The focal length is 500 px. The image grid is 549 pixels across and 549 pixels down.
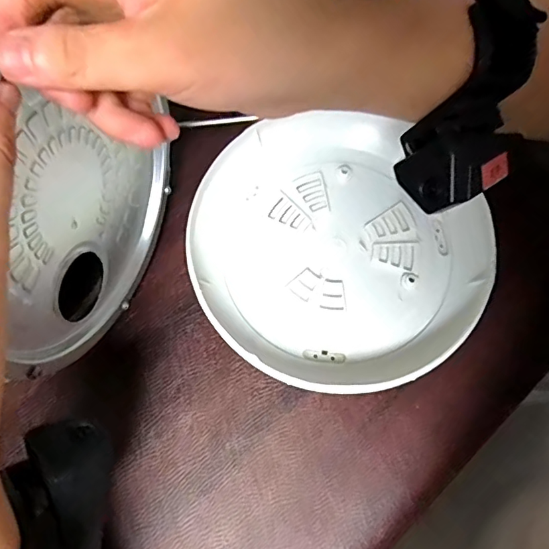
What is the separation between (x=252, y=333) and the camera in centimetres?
34.2

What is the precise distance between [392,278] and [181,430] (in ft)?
0.58

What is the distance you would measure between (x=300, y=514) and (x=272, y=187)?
0.23 meters

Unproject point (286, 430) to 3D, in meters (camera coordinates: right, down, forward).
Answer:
(0.008, 0.105, 0.333)

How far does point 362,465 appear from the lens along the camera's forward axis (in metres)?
0.32

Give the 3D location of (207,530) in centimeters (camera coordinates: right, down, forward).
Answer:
(-4.3, 16.3, 31.7)

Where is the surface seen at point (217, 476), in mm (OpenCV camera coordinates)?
(-38, 133, 326)

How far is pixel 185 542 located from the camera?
316 mm

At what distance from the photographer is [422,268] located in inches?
13.79

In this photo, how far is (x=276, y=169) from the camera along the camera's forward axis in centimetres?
38.2

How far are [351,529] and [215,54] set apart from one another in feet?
0.94

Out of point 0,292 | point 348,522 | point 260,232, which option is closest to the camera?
point 0,292

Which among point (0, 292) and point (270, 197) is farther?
point (270, 197)

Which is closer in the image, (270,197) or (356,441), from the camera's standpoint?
(356,441)

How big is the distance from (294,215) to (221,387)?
133mm

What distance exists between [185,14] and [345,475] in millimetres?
281

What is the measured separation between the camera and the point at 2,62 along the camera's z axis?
0.16 m

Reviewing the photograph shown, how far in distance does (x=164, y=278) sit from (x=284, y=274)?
0.09 m

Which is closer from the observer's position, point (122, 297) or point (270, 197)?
point (122, 297)

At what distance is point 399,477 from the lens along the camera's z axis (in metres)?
0.32

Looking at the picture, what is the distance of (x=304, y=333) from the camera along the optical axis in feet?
1.12

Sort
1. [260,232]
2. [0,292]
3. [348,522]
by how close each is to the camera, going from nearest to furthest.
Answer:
[0,292]
[348,522]
[260,232]

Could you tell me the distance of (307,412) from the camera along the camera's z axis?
33.5 cm
